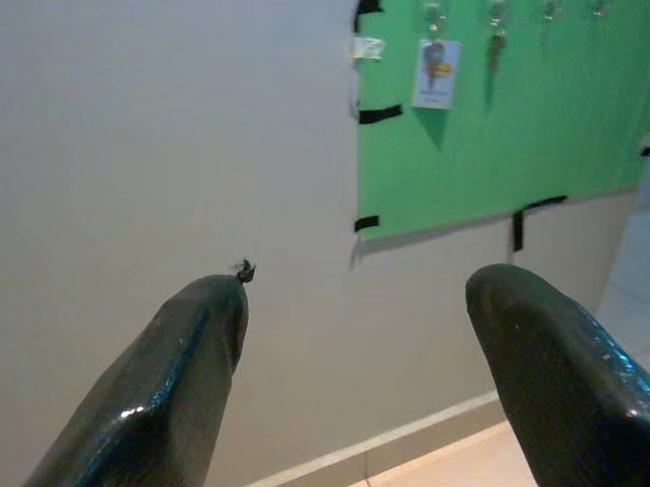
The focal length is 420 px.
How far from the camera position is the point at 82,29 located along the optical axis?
0.39 metres

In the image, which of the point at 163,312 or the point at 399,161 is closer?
the point at 163,312

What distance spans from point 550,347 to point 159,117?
0.46m

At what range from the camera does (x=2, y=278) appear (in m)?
0.45

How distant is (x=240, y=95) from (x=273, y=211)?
0.479 feet

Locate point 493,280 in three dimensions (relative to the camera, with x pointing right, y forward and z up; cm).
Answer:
(3.6, 9.1, -0.8)

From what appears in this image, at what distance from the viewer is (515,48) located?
0.56 metres

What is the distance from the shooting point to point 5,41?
369 millimetres

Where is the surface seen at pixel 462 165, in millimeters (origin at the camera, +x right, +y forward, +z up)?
(196, 607, 116)

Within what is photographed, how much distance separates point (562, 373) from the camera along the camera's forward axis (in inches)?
2.53

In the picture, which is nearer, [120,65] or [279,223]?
[120,65]

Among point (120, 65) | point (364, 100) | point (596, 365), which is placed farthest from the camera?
point (364, 100)

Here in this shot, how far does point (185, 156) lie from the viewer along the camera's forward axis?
0.47 meters

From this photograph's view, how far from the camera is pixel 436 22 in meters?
0.50

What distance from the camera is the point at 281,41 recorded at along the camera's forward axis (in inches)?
17.81

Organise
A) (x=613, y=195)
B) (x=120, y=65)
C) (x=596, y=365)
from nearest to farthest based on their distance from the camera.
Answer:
(x=596, y=365) → (x=120, y=65) → (x=613, y=195)

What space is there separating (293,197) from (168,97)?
18.5cm

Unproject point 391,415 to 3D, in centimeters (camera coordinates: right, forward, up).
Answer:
(12.3, 82.0, -33.9)

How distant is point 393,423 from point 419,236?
0.42 m

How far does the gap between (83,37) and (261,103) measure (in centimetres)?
18.0

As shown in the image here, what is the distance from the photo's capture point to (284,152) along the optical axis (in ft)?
1.66

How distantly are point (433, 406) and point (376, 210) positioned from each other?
49.0 centimetres

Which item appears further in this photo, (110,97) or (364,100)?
(364,100)
